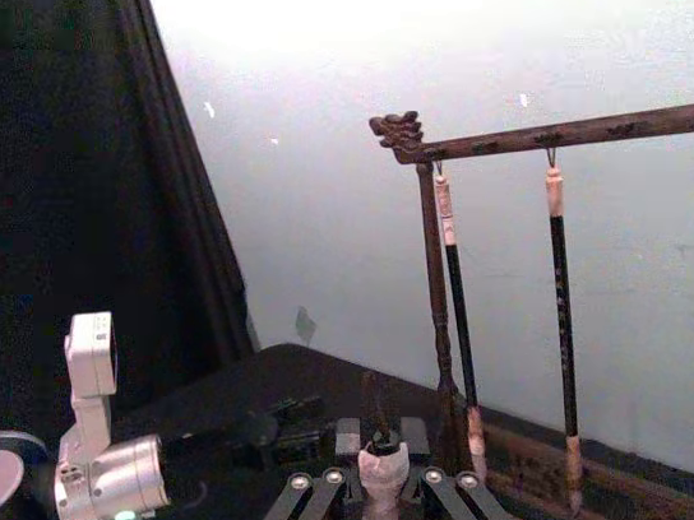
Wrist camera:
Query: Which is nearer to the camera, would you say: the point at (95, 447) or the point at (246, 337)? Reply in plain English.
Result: Looks like the point at (95, 447).
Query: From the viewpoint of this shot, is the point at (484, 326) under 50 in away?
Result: Yes
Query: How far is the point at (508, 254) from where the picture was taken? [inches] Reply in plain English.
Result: Its depth is about 21.3 in.
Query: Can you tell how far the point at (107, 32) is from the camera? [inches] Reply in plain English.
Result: Approximately 36.0 in.
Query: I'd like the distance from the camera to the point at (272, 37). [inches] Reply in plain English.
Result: Somewhere near 28.5 in.
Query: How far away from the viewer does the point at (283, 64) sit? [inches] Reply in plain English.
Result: Roughly 28.5 in from the viewpoint.
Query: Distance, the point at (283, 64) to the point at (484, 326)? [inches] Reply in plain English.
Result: Somewhere around 18.0 in.
